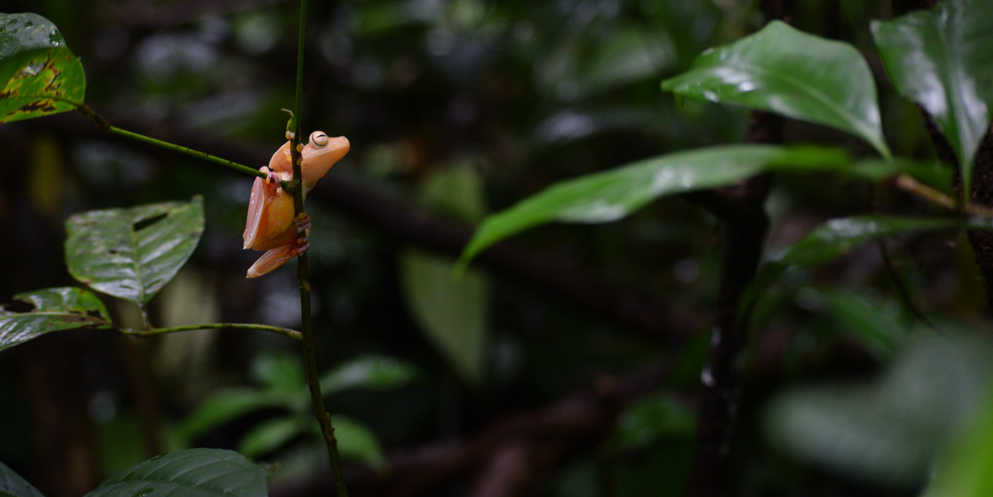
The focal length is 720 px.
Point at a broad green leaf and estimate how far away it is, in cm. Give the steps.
Pixel: (648, 187)
Edges: (466, 247), (841, 151)
Size in the image = sqrt((841 - 466)**2 + (247 - 151)**2) = 387 px
Physical size ~ 11.3 cm
Distance from the camera = focal length * physical size / size in the image = 720 * 11.3 / 387 = 21.0 cm
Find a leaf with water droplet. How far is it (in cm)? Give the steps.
Pixel: (790, 81)
Edges: (664, 81), (875, 97)
Size in the image = sqrt((875 - 664)**2 + (97 - 81)**2) = 212 px
Physical size ~ 6.9 cm
Distance from the camera = focal length * physical size / size in the image = 720 * 6.9 / 212 = 23.4 cm
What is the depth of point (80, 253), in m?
0.300
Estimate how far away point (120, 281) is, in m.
0.283
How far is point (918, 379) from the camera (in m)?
0.270
